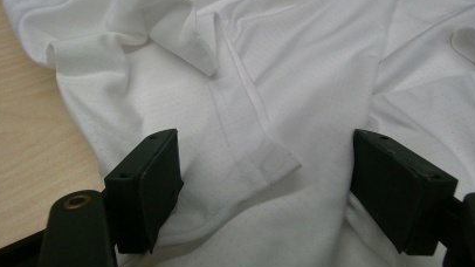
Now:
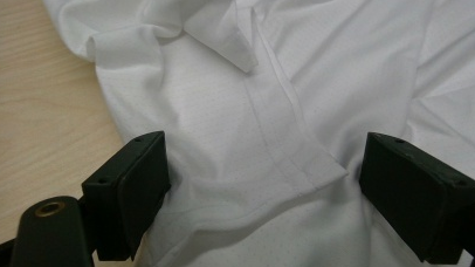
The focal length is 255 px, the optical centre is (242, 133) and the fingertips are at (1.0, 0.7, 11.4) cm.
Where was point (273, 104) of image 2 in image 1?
[235, 105]
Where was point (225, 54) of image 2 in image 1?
[188, 59]
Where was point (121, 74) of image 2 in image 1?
[82, 80]
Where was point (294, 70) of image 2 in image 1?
[258, 71]
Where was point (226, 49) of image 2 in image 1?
[189, 54]
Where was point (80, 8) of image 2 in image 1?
[41, 17]
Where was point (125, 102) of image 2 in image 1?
[86, 108]
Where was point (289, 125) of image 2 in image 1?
[251, 125]
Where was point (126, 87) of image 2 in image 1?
[87, 93]
